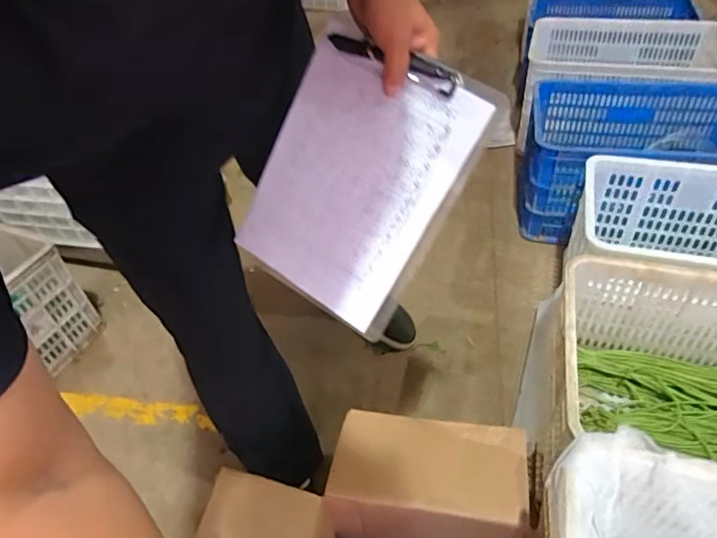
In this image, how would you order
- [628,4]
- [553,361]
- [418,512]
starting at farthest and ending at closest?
[628,4]
[553,361]
[418,512]

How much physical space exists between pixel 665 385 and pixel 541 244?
54.7cm

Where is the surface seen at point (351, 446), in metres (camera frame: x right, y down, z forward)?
(-0.010, 0.273, 0.759)

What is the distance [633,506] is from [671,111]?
139.9cm

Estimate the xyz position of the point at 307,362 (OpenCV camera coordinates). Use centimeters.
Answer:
(-12.6, 23.2, 121.9)

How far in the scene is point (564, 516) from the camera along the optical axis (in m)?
0.610

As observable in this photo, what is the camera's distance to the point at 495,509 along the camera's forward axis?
663 millimetres

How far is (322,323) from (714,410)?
885 millimetres

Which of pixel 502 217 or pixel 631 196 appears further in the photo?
pixel 502 217

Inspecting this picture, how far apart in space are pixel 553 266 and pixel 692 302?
18.33 inches

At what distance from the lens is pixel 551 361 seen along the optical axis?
1011 millimetres

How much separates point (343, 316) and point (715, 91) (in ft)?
5.256

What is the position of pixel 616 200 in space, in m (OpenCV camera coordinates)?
(0.692, -0.184, 1.325)

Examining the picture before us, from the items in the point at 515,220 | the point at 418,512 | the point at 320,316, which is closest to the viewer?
the point at 418,512

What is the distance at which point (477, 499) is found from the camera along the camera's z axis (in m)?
0.678

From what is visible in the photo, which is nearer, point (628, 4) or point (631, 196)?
point (631, 196)

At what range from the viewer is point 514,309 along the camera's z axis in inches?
51.82

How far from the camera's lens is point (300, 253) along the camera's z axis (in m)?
0.617

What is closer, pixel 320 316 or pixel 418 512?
pixel 418 512

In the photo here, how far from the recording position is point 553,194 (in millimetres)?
1419

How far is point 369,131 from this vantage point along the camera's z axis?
0.558 metres

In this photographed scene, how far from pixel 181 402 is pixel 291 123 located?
2.875 feet

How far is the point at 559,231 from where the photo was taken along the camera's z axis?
1447 mm
